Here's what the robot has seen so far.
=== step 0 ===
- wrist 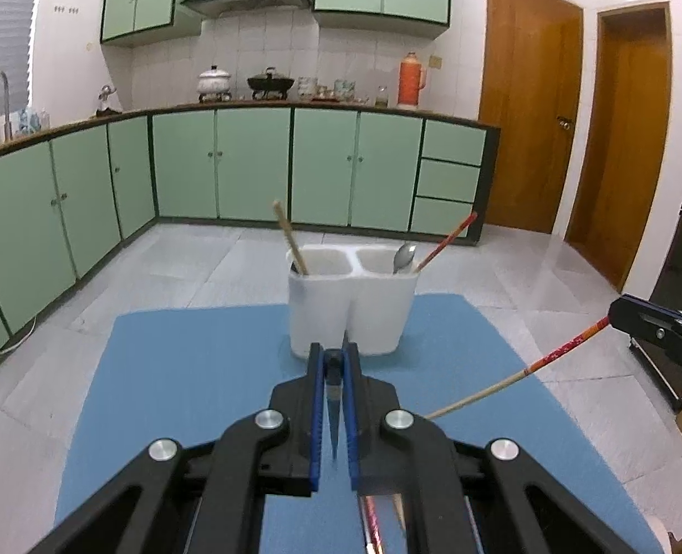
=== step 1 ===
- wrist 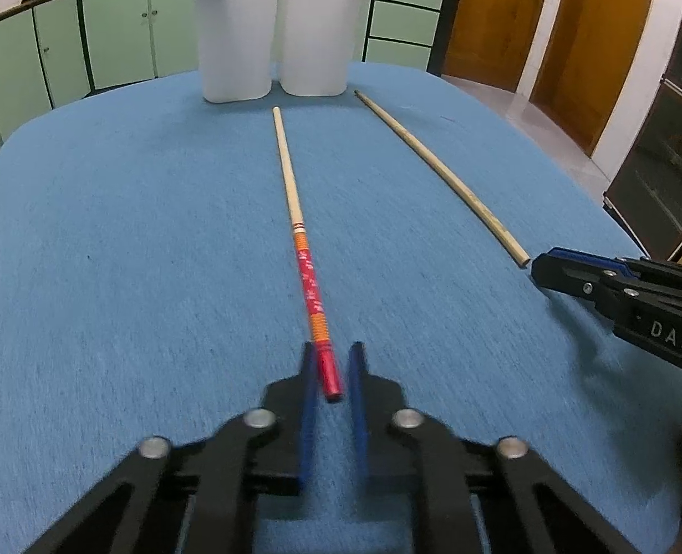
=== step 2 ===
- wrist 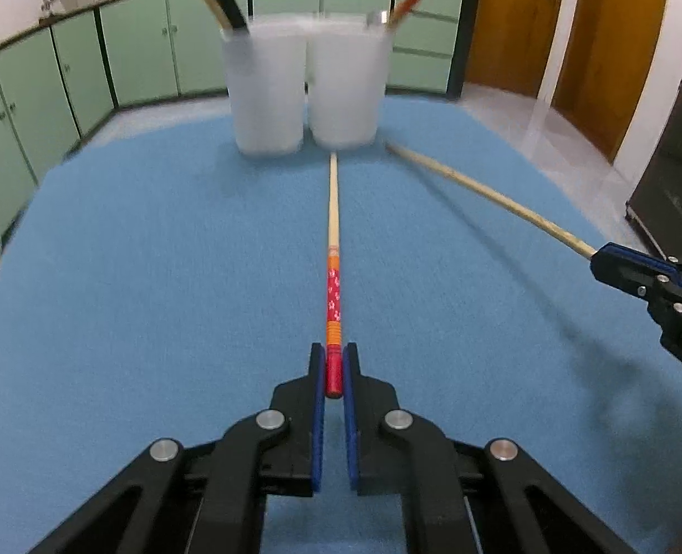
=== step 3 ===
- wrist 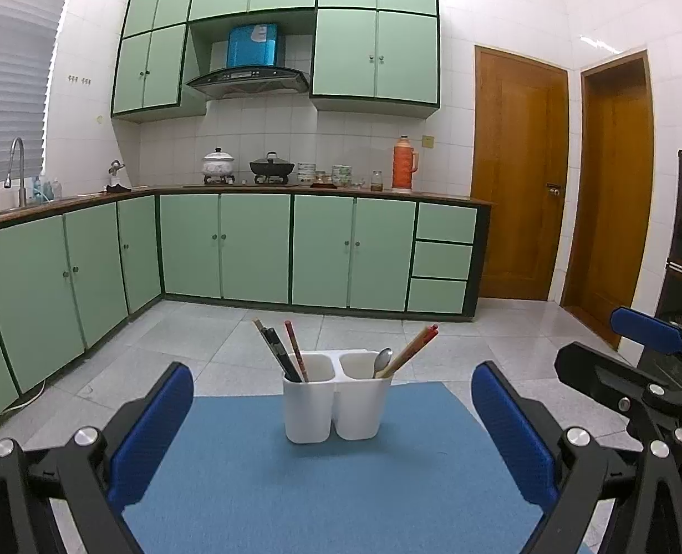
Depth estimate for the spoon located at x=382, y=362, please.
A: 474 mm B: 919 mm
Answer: A
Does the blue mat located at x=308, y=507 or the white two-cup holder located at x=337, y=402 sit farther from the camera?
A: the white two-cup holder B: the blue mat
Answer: A
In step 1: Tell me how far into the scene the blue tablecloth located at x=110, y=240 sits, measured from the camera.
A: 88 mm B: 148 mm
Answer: B
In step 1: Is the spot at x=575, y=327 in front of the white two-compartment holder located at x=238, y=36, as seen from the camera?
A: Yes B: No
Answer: A
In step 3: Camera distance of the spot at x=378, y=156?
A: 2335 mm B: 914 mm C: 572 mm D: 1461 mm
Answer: A
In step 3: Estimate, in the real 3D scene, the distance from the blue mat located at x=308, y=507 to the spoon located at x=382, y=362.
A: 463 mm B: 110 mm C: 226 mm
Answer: C
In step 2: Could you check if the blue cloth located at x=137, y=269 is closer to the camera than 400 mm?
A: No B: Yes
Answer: B
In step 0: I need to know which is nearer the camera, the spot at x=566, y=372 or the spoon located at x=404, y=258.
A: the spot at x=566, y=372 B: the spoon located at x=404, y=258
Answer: B
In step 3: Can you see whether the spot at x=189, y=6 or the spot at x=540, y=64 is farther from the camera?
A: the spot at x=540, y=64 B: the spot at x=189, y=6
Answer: A
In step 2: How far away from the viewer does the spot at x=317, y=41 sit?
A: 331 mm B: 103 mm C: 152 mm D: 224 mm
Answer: D
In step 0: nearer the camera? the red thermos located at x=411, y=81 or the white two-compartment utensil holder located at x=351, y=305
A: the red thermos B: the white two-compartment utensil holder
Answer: B
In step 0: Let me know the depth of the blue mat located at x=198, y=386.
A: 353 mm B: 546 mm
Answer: A
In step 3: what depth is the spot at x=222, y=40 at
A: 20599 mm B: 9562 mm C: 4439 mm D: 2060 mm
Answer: D
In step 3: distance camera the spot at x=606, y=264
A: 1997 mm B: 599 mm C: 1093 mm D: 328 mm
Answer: A
